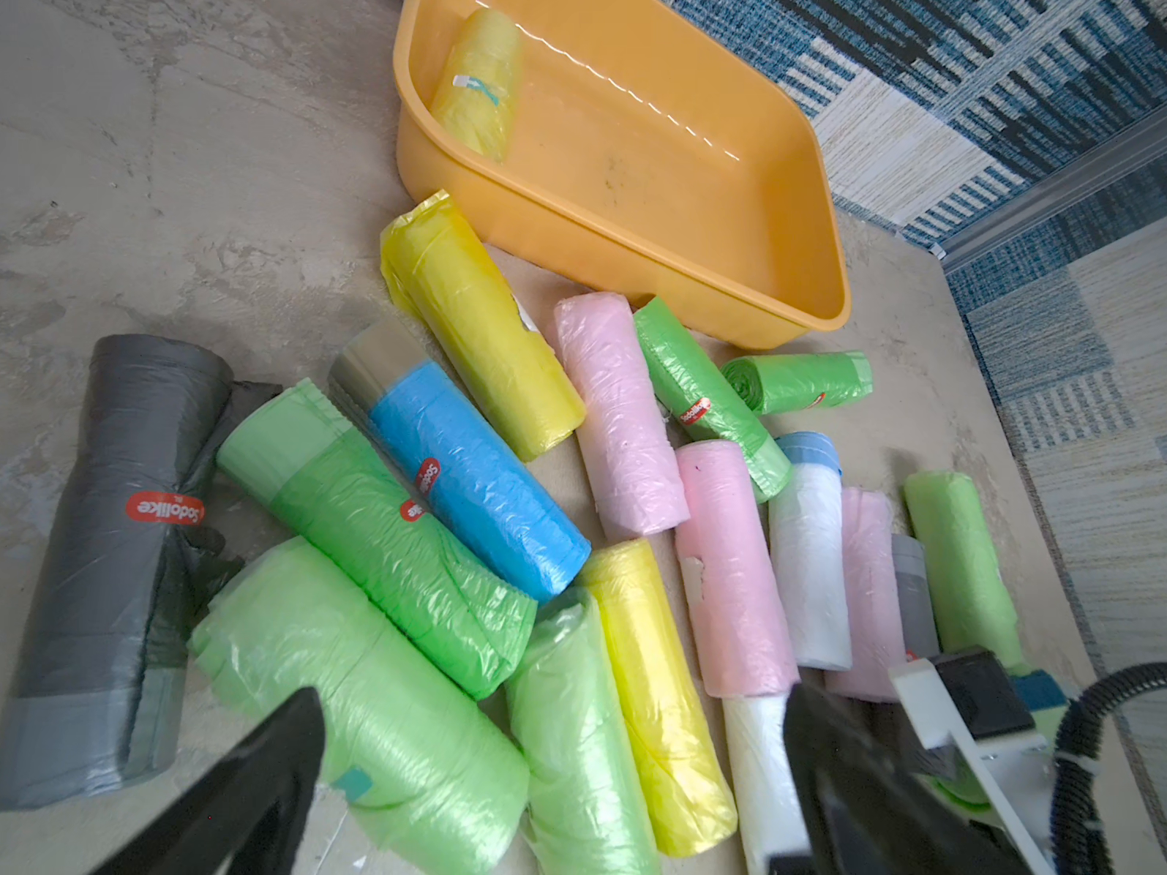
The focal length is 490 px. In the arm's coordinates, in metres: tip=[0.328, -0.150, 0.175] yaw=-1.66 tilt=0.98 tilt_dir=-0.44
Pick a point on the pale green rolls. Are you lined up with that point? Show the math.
Pale green rolls: at (372, 723)
Going straight down, the gripper lands at: (422, 685)
Error right in the image ≈ -0.017 m
Error up in the image ≈ -0.011 m
Image right, in the arm's axes = (cos(yaw), sin(yaw)) = (cos(-1.66), sin(-1.66)) = (-0.089, -0.996)
Image up, in the arm's axes = (-sin(yaw), cos(yaw)) = (0.996, -0.089)
Move = error right × image right + error up × image up = -0.017 × (-0.089, -0.996) + (-0.011) × (0.996, -0.089) = (-0.009, 0.018) m
New position = tip + move = (0.328, -0.150) + (-0.009, 0.018) = (0.319, -0.132) m
Length of the move = √((-0.009)² + 0.018²) = 0.02012 m
Lined up (within 0.02 m)? 0.02012 ≥ 0.02, so no
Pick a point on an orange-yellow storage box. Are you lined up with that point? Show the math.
Orange-yellow storage box: at (676, 191)
Going straight down, the gripper lands at: (422, 685)
Error right in the image ≈ 0.185 m
Error up in the image ≈ 0.360 m
Image right, in the arm's axes = (cos(yaw), sin(yaw)) = (cos(-1.66), sin(-1.66)) = (-0.089, -0.996)
Image up, in the arm's axes = (-sin(yaw), cos(yaw)) = (0.996, -0.089)
Move = error right × image right + error up × image up = 0.185 × (-0.089, -0.996) + 0.360 × (0.996, -0.089) = (0.342, -0.216) m
New position = tip + move = (0.328, -0.150) + (0.342, -0.216) = (0.670, -0.366) m
Length of the move = √(0.342² + (-0.216)²) = 0.404 m
Lined up (within 0.02 m)? 0.404 ≥ 0.02, so no
